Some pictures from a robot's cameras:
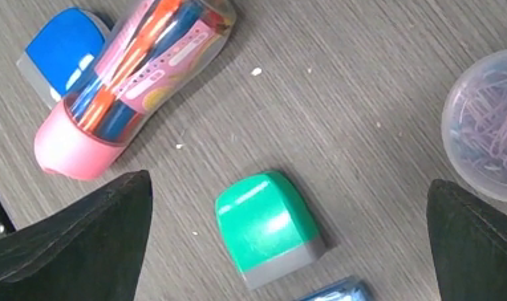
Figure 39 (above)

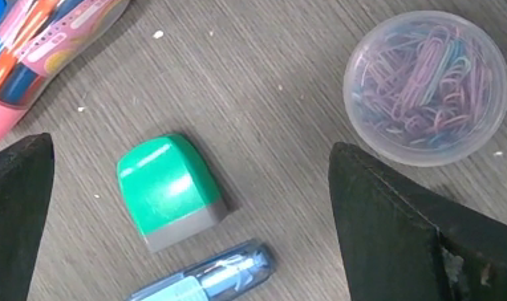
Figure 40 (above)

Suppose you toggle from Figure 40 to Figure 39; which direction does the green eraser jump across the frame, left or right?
Right.
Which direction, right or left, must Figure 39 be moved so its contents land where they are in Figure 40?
Left.
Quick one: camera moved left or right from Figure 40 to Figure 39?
Left.
